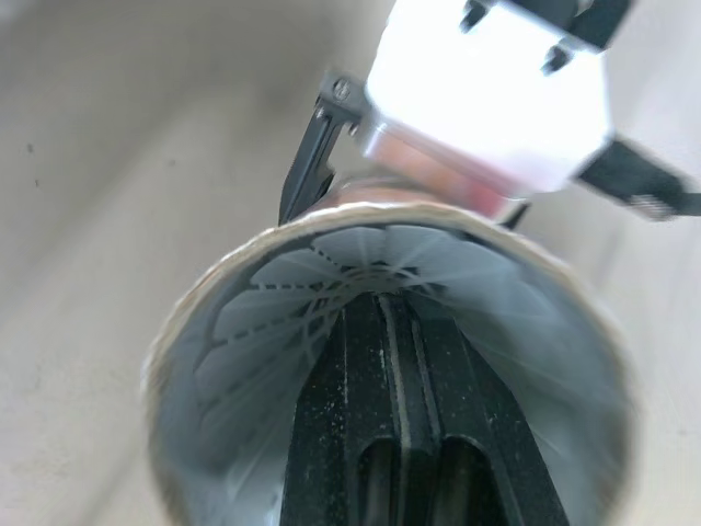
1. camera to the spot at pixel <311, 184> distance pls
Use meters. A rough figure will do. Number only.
0.14
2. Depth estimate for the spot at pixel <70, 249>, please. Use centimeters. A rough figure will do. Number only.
18
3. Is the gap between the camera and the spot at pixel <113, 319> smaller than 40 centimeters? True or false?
True.
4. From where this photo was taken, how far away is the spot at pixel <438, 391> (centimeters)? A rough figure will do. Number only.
6
